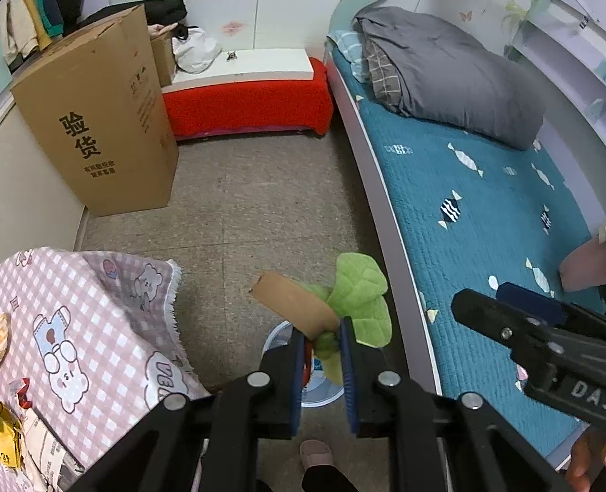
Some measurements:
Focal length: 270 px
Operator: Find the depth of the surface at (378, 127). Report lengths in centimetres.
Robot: about 84.9 centimetres
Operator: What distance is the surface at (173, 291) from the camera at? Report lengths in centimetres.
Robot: about 54.4 centimetres
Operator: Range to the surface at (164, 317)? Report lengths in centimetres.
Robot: about 50.9 centimetres
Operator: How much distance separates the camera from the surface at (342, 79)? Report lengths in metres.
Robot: about 1.029 metres
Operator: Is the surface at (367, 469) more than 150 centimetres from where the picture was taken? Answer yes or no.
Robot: no
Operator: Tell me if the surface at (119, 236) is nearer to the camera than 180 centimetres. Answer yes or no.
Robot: yes
